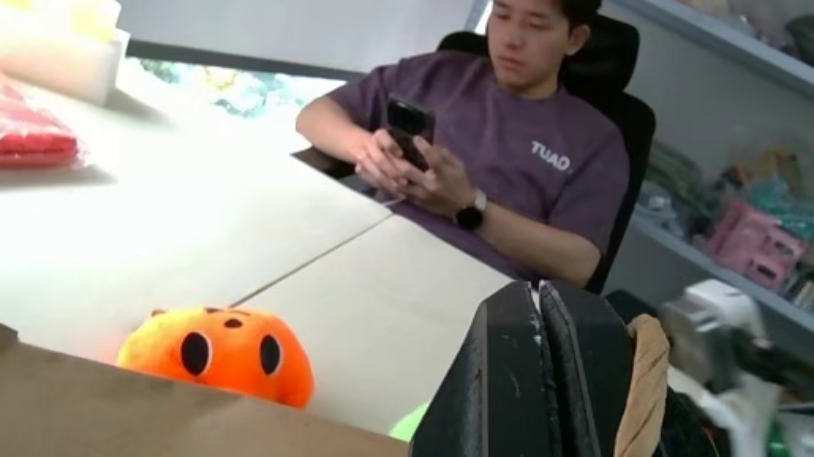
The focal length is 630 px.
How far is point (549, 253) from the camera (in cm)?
103.3
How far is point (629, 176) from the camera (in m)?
1.168
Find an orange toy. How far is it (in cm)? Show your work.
Position in the image: (239, 350)
Edges: (139, 327), (310, 366)
Apparent span = √((310 − 139)² + (366 − 327)²) = 175 px
Real span ≈ 8.7 cm
Distance from the camera = focal length × real span ÷ apparent span = 630 × 8.7 ÷ 175 = 31.3 cm
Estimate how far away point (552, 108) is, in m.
1.126
